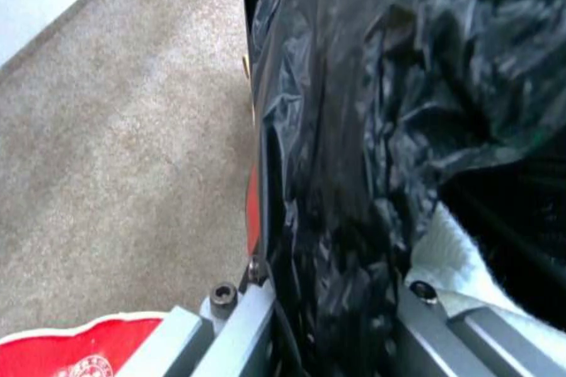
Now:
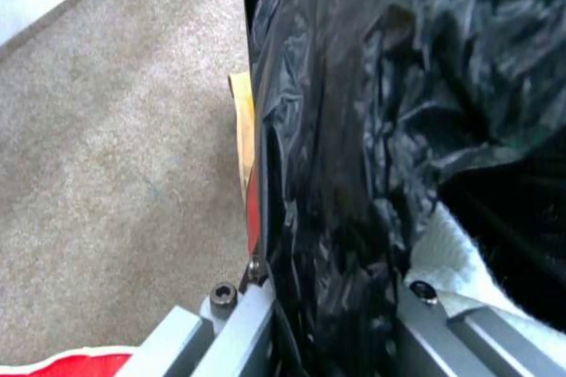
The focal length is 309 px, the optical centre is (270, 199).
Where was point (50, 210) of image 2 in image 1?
[83, 191]
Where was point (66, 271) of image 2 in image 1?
[100, 246]
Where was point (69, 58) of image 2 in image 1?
[92, 48]
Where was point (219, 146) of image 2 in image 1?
[236, 126]
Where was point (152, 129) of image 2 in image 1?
[171, 113]
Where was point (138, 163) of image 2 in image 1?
[160, 145]
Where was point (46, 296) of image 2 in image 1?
[84, 269]
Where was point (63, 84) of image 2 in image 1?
[88, 73]
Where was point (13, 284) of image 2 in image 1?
[54, 258]
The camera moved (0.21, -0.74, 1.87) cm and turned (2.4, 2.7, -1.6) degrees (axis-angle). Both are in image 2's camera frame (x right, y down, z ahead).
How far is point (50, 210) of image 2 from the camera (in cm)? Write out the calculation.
Match in image 1: (83, 191)
Lens distortion: small
Corrected for the turn = (83, 191) rotated by (-2.4, -2.7, 1.6) degrees = (63, 198)
Shift in x = 63 - 50 = 13 px
Pixels from centre = 63 - 270 = -207 px
Depth = (focal length · move right - pixels from centre · move ahead) / shift = (309 · 0.21 - (-207) · 1.87) / 13 = (64.89 - (-387.09)) / 13 = 451.98 / 13 = 34.8 cm
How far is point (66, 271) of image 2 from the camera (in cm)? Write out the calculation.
Match in image 1: (100, 246)
Lens distortion: small, but non-square pixels can throw off triangulation
Depth ≈ 32.8 cm
